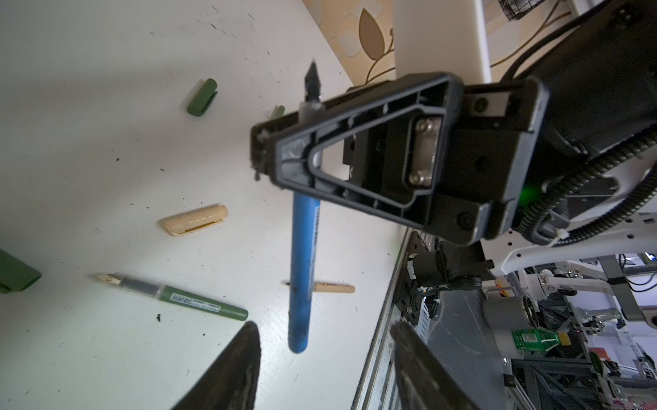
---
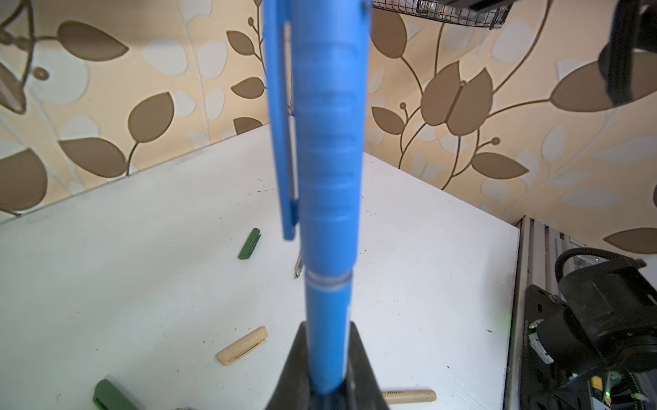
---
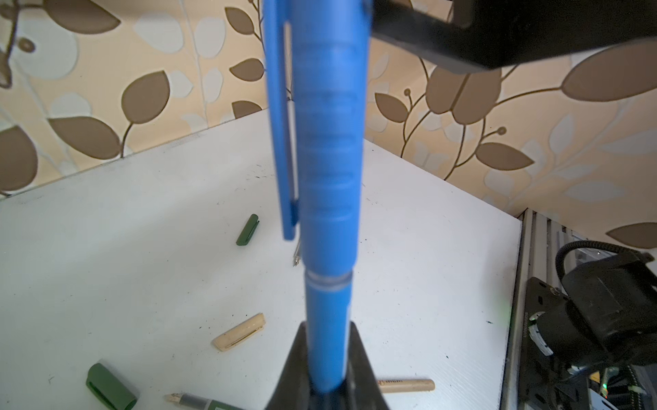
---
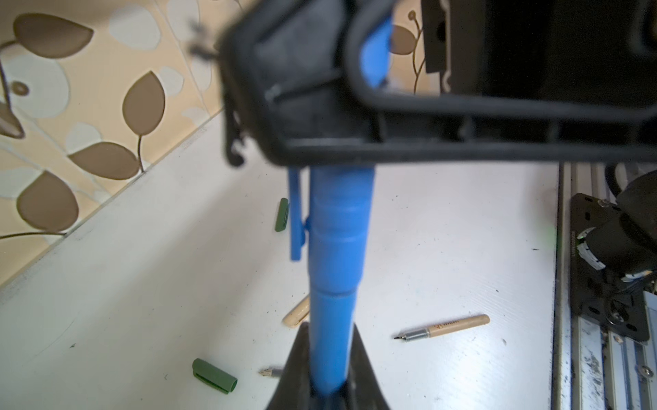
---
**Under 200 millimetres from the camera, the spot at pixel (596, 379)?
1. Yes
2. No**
2. No

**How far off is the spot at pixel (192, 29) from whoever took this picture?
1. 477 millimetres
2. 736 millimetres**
1. 477 millimetres

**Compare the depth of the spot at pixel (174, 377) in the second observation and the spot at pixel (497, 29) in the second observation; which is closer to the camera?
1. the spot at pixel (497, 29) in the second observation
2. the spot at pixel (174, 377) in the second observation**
2. the spot at pixel (174, 377) in the second observation

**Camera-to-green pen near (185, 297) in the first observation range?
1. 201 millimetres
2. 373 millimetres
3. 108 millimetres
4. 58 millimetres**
1. 201 millimetres

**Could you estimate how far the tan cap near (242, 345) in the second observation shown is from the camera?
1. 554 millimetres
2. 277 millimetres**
2. 277 millimetres

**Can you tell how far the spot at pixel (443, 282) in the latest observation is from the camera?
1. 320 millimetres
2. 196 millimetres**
1. 320 millimetres

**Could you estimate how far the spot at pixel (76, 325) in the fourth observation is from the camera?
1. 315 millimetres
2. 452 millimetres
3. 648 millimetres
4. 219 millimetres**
1. 315 millimetres

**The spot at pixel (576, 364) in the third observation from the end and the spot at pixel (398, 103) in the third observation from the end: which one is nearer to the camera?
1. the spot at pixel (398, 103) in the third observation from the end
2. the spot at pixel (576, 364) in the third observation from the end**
2. the spot at pixel (576, 364) in the third observation from the end

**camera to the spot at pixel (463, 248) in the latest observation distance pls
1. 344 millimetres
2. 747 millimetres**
1. 344 millimetres

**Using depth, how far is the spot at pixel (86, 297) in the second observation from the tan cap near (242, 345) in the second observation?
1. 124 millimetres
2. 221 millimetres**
2. 221 millimetres

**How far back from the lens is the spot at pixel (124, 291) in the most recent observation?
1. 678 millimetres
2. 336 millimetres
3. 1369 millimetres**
2. 336 millimetres

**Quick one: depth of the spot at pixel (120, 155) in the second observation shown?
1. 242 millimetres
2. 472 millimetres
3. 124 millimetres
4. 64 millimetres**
2. 472 millimetres

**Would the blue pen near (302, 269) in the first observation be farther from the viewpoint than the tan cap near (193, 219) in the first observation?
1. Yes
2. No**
2. No

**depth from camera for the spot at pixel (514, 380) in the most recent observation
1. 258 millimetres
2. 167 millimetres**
1. 258 millimetres

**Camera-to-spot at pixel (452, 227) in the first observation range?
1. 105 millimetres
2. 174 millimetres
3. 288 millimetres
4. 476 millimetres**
1. 105 millimetres

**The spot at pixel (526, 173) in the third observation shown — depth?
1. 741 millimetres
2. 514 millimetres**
2. 514 millimetres

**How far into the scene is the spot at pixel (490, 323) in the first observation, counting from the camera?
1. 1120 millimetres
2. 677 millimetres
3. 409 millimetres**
2. 677 millimetres

